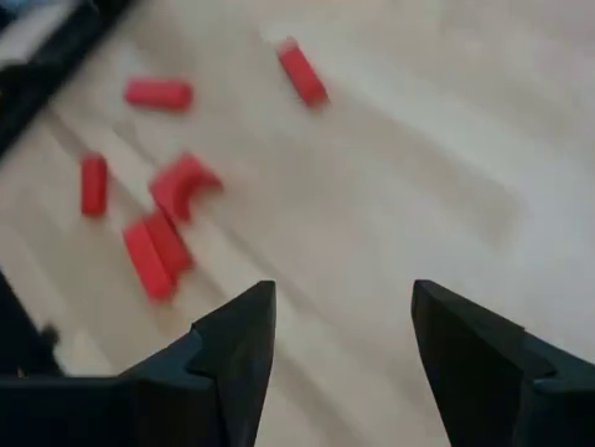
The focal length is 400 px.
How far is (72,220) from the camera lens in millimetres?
485

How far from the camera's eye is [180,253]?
408mm

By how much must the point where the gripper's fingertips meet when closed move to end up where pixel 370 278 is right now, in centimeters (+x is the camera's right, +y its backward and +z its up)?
(5.1, -24.2, -2.9)

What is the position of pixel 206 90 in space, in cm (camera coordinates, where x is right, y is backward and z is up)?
(-10.7, -47.3, 15.7)

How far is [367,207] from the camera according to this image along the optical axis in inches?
14.53

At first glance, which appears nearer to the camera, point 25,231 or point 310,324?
point 310,324

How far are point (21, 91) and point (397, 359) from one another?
59.2cm

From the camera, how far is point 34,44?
0.600 meters

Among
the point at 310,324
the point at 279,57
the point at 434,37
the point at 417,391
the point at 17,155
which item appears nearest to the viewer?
the point at 417,391

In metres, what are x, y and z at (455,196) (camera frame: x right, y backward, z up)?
(0.139, -0.346, 0.023)

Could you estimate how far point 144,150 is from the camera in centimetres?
47.9

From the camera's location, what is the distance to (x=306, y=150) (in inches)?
16.02

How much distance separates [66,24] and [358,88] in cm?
44.1

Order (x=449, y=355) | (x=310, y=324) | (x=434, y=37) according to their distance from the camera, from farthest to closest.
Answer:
(x=434, y=37) > (x=310, y=324) > (x=449, y=355)

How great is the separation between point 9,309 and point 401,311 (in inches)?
17.87

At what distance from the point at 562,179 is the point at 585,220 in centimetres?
3.8

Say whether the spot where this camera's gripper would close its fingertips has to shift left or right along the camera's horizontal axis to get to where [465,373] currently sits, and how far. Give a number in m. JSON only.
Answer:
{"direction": "right", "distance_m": 0.019}

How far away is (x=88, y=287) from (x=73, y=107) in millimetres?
253

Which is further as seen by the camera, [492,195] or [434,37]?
[434,37]

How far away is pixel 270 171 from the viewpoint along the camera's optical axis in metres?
0.414

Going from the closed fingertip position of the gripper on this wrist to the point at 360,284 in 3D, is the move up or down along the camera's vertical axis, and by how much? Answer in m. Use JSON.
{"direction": "down", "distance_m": 0.035}

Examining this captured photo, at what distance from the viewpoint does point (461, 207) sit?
1.120 feet

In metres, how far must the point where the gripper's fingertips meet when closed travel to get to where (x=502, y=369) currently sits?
0.050

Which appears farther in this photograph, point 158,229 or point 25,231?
point 25,231

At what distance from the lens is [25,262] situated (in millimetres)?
491

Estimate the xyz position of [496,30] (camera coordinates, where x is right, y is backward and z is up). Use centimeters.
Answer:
(19.2, -37.6, 18.5)

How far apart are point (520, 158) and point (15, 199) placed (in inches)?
23.31
